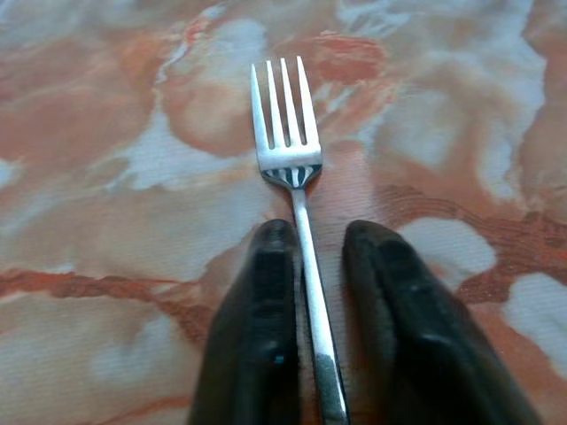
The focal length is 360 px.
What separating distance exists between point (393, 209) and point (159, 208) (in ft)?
0.266

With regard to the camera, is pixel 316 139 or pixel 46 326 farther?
pixel 316 139

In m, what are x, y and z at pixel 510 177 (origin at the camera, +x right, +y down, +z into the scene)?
(0.079, -0.012, 0.124)

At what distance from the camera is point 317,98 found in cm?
15.4

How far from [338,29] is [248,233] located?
0.128 m

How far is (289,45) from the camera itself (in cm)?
18.0

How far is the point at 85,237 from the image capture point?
0.407 feet

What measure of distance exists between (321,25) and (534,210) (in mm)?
136

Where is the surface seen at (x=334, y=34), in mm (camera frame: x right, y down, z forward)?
(26, -90, 183)

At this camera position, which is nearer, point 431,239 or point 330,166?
point 431,239

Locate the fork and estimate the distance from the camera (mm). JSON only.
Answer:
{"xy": [291, 168], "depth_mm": 126}

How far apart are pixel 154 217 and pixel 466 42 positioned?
0.161 m

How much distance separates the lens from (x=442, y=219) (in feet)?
0.375

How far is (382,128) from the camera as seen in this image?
14.1 cm

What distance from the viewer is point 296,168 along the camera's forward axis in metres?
0.126

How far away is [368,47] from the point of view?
17.4 cm

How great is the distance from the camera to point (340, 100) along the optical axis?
0.501 ft

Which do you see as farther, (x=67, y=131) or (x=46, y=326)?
(x=67, y=131)
